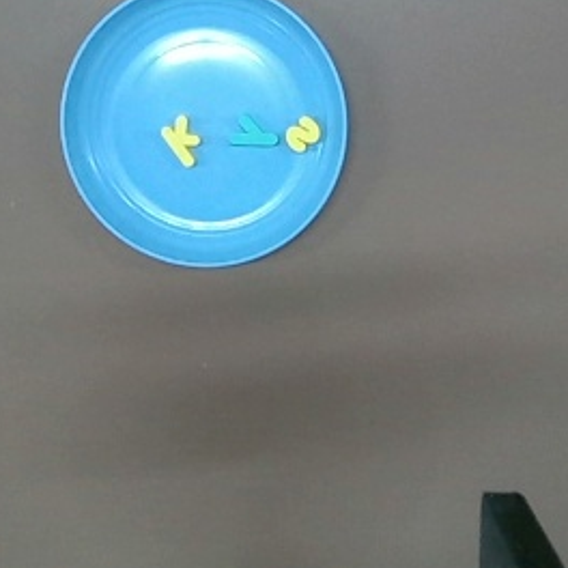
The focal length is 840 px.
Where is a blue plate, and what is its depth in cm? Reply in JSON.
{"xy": [205, 102], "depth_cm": 58.8}
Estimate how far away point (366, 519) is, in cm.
64.0
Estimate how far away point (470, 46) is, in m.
0.586
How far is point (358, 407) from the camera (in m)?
0.626
